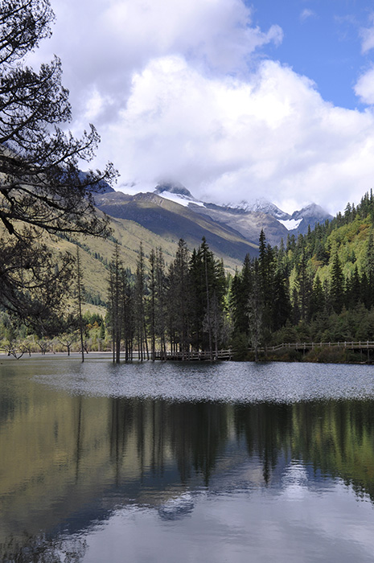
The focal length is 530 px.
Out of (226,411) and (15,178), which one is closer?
(15,178)

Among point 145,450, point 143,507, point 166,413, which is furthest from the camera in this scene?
point 166,413

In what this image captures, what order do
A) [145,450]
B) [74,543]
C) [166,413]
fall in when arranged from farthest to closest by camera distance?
[166,413] > [145,450] > [74,543]

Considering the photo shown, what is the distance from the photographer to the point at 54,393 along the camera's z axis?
130ft

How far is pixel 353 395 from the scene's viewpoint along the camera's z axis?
114 ft

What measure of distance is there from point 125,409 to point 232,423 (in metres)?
7.66

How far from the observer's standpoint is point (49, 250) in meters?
15.3

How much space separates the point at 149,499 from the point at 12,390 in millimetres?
34413

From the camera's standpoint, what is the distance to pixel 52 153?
1251 cm

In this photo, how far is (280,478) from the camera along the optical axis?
14.1 m

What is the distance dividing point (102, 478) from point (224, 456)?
436 centimetres

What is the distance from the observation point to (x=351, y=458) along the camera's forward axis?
1620cm

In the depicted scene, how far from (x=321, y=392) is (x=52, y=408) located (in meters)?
18.1

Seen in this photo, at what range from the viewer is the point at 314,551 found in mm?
9156

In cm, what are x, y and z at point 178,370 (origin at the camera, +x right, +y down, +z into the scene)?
(-110, 1108, 6606)

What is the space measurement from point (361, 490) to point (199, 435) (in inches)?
353

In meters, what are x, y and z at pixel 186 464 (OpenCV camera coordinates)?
(-0.02, 5.56, 16.11)

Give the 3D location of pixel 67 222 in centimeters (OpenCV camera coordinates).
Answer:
(-288, -143, 1283)

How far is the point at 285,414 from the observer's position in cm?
2638

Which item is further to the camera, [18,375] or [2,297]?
[18,375]

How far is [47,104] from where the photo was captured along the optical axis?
12.7 meters

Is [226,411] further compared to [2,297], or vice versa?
[226,411]

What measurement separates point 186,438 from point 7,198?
11997 mm
